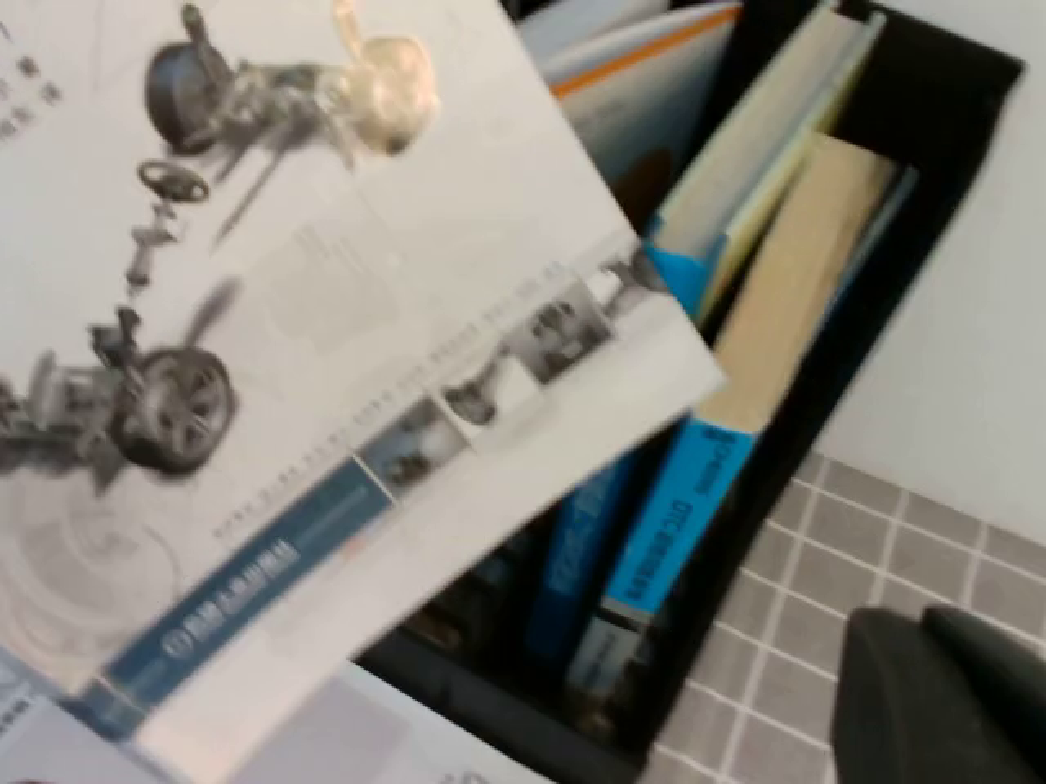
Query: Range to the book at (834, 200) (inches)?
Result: 14.4 inches
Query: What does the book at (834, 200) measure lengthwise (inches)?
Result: 10.0 inches
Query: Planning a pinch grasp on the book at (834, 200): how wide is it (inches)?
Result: 0.8 inches
